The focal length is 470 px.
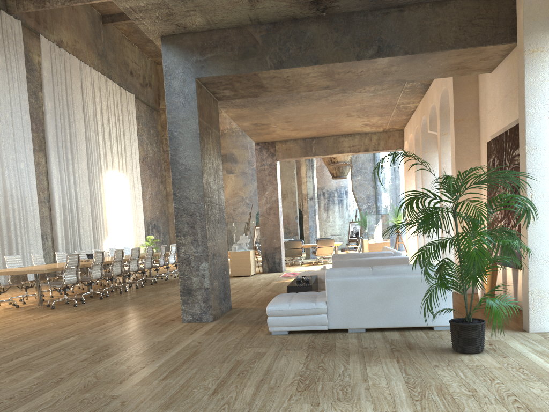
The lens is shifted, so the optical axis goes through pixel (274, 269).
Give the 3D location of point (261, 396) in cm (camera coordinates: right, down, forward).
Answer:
(-9, 91, 336)

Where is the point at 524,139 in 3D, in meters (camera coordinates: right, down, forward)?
(2.48, -1.29, 4.67)

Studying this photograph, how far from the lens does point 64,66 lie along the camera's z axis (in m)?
18.1

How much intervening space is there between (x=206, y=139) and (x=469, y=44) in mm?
3559

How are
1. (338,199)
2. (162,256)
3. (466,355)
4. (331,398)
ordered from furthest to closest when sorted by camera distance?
(338,199) > (162,256) > (466,355) > (331,398)

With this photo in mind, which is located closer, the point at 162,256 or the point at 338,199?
the point at 162,256

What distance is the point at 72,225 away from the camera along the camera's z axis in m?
18.1

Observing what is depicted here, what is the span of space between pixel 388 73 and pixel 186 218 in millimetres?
3427

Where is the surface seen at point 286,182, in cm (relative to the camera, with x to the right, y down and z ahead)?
(51, -383, 2075)

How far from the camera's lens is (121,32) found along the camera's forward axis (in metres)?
23.4

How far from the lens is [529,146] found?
183 inches

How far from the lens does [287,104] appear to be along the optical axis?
9952 millimetres

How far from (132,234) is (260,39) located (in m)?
18.4

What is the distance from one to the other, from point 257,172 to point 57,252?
5918 mm

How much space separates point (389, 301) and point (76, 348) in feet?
11.6

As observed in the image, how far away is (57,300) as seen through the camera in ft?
29.2

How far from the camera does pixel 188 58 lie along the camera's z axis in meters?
6.23

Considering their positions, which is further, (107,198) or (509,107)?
(107,198)

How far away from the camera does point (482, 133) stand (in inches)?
286

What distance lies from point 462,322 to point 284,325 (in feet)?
6.41

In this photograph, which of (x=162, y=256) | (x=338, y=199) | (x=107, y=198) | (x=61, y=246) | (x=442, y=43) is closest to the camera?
(x=442, y=43)

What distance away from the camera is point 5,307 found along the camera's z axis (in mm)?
9456

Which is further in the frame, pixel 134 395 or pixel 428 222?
pixel 428 222
